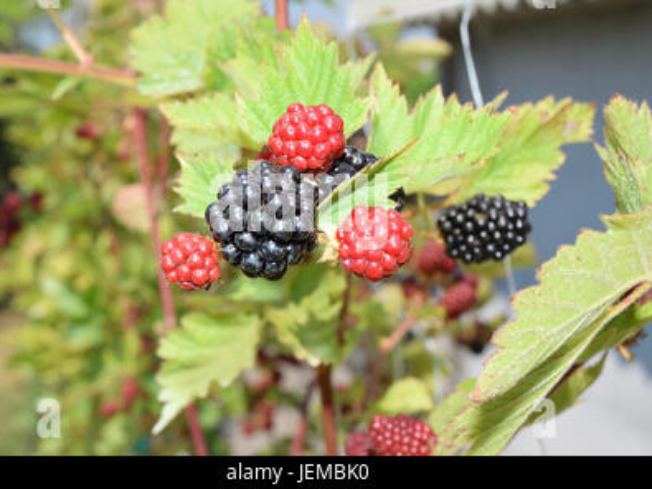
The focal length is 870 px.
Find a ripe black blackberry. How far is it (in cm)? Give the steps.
Position in the image: (264, 220)
Edges: (248, 275), (279, 166)
Apparent span = sqrt((279 - 248)^2 + (275 - 166)^2) = 113 px
Actual span: about 2.2 cm
Distance from the camera = focal length * actual span / apparent span = 870 * 2.2 / 113 = 16.9 cm
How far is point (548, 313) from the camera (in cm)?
18.3
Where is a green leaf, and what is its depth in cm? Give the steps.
Position in the image: (515, 402)
Edges: (441, 453), (621, 309)
Apparent span = sqrt((621 - 441)^2 + (453 - 309)^2) = 231 px
Actual span: about 5.2 cm
Distance from the camera = focal length * actual span / apparent span = 870 * 5.2 / 231 = 19.6 cm
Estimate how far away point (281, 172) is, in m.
0.170
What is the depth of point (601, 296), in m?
0.185
